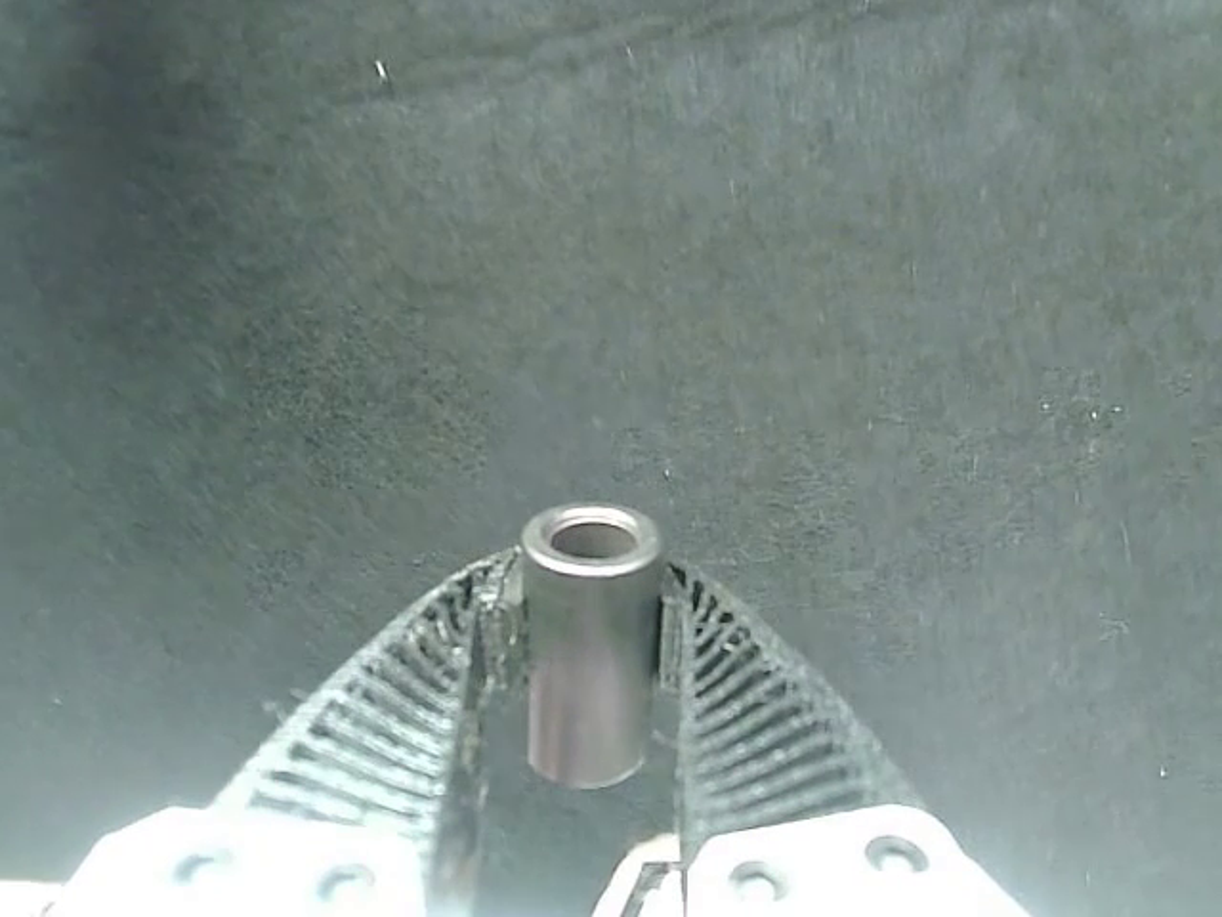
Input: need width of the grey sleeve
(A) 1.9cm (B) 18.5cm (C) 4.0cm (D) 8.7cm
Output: (A)
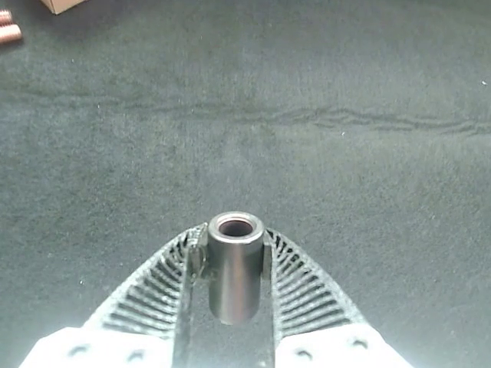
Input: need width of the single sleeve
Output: 2.1cm
